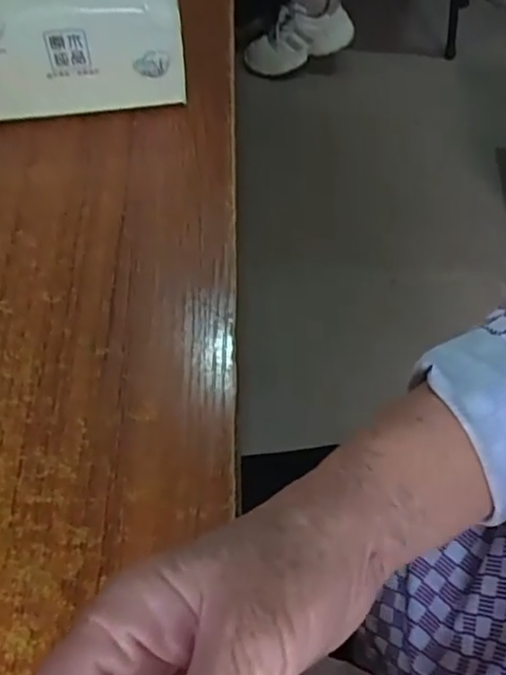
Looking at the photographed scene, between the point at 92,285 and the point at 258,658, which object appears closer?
the point at 258,658

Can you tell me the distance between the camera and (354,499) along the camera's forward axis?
0.676ft

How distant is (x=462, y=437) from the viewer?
233 millimetres

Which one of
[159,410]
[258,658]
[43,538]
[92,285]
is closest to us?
[258,658]

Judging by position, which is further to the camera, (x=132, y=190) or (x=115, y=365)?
(x=132, y=190)

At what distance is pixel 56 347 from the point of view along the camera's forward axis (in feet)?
1.07

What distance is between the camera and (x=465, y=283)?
3.828ft

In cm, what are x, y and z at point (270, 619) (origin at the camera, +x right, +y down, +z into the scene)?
(0.5, 7.6, 16.9)

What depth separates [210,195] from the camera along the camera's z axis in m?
0.40

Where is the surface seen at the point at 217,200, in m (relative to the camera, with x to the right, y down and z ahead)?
(-0.021, -0.080, 0.393)

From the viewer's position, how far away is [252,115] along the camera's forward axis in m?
1.50

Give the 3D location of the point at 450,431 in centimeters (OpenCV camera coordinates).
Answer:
(7.2, 3.5, 23.2)

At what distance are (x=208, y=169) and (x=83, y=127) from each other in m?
0.08

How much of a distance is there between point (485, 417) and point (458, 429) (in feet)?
0.04

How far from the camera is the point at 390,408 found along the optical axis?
240 millimetres

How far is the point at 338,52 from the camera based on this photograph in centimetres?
149.9

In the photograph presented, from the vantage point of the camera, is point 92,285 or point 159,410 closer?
point 159,410

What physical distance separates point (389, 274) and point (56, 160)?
85.1 cm

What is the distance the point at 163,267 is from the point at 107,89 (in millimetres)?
129

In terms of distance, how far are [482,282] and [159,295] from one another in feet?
3.07

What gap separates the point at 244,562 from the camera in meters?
0.18

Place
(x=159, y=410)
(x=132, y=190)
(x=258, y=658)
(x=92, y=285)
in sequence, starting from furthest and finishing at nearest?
(x=132, y=190) > (x=92, y=285) > (x=159, y=410) > (x=258, y=658)

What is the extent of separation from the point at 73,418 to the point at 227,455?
0.07 metres
